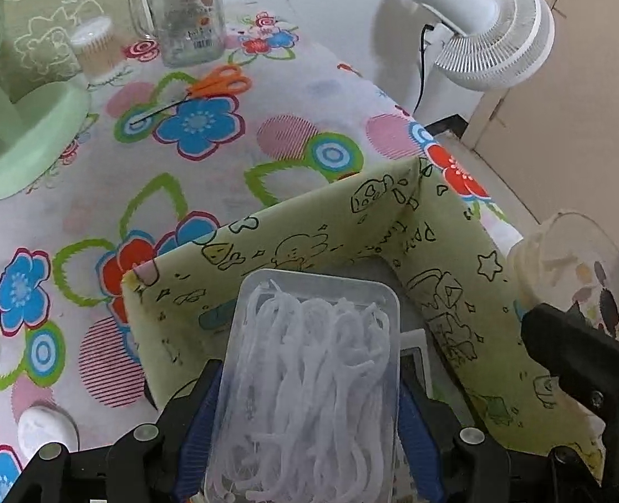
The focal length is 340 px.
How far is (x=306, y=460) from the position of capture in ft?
0.292

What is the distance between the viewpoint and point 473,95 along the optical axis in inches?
44.20

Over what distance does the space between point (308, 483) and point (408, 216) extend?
13.8 cm

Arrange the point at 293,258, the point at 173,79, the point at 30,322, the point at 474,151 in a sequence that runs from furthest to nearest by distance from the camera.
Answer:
the point at 474,151, the point at 173,79, the point at 30,322, the point at 293,258

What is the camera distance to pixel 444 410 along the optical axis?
0.081 meters

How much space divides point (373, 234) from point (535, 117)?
113.8 cm

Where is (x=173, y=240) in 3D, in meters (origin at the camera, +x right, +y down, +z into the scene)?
(-0.100, -0.010, 0.239)

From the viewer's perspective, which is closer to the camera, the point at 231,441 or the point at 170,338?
the point at 231,441

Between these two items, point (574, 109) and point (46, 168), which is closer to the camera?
point (46, 168)

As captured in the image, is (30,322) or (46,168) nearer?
(30,322)

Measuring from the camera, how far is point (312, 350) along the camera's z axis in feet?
0.349

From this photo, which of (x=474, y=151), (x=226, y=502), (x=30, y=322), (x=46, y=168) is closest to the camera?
(x=226, y=502)

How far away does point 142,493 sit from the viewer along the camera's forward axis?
4.7 cm

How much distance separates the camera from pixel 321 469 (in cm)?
8.8

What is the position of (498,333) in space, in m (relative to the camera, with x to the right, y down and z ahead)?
(0.092, 0.038, 0.143)

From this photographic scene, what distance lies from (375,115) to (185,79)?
0.205 metres

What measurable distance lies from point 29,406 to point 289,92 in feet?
1.189

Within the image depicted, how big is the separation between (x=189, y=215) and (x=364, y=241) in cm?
13.6

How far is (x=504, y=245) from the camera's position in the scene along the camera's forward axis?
25.1 cm

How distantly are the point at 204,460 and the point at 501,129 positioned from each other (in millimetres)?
1360

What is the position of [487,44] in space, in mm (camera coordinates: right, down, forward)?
(311, -372, 461)

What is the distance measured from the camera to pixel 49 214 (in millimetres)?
245

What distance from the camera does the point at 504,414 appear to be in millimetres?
150
